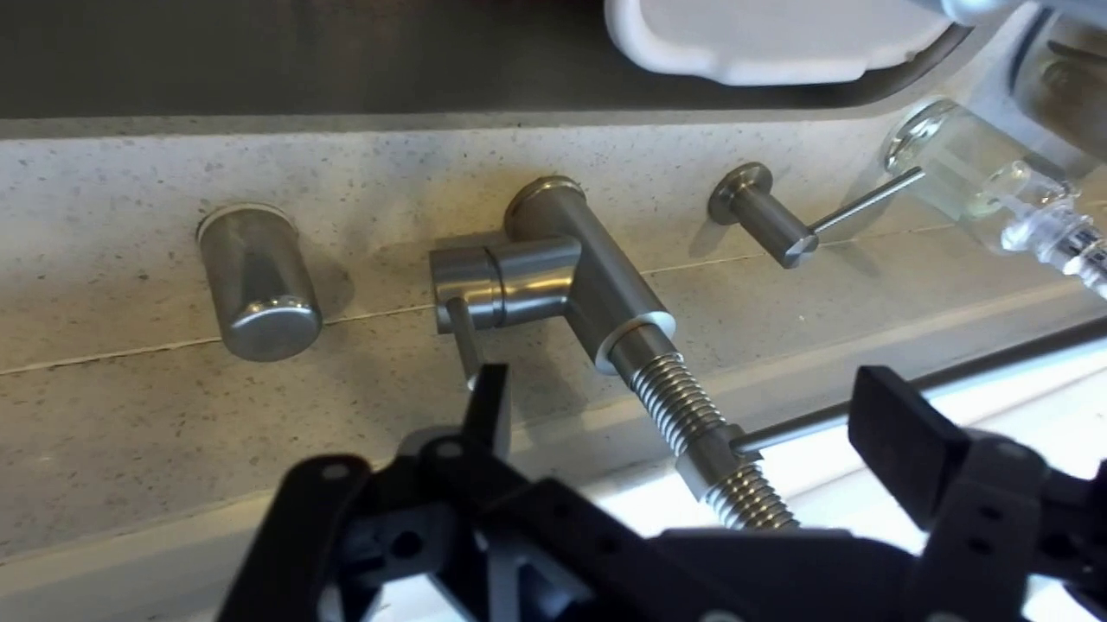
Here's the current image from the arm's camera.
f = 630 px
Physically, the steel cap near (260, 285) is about 8 cm in length.
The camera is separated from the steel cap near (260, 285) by 28 cm.
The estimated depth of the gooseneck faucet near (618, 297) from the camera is 32 cm.
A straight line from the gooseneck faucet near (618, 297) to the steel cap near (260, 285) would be 17 cm long.
